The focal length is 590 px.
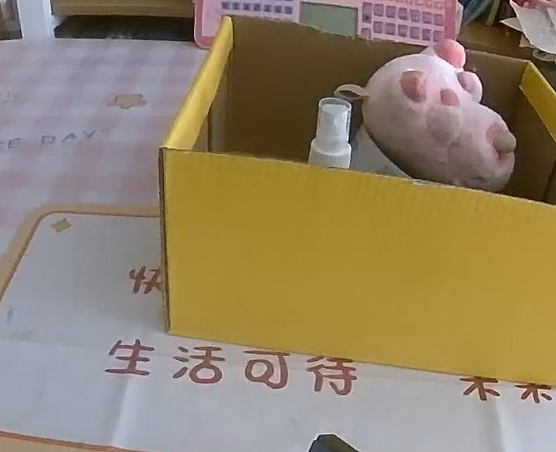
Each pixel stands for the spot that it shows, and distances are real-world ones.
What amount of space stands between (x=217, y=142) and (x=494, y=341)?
22.8 cm

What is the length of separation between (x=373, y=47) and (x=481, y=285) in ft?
0.727

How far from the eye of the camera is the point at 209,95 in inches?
13.50

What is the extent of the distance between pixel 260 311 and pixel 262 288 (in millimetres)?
16

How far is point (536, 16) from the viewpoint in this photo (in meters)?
0.695

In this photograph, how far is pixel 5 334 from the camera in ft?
1.030

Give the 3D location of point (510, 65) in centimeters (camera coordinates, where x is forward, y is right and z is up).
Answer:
(43.0, 18.4, 12.6)

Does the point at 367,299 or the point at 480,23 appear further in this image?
the point at 480,23

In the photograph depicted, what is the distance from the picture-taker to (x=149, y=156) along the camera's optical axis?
484mm

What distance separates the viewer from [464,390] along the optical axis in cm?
31.9

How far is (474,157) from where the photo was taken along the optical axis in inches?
14.39

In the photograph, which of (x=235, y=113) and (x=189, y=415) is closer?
(x=189, y=415)

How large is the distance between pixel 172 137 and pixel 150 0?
0.554 meters

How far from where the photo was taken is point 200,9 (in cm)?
68.9

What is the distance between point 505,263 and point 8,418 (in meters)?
0.260

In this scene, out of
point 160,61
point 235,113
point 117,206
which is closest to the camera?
point 117,206

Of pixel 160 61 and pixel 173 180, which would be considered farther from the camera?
pixel 160 61

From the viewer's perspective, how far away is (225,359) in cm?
31.9

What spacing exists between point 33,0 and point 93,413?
2.020 feet

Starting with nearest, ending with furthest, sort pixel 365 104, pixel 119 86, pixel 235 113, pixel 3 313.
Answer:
pixel 3 313 < pixel 365 104 < pixel 235 113 < pixel 119 86

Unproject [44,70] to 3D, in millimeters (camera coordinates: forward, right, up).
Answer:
(632, -258, 184)

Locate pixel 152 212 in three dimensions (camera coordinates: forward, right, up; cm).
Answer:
(42.3, -8.9, 1.0)

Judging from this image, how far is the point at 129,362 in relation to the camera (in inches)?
12.22
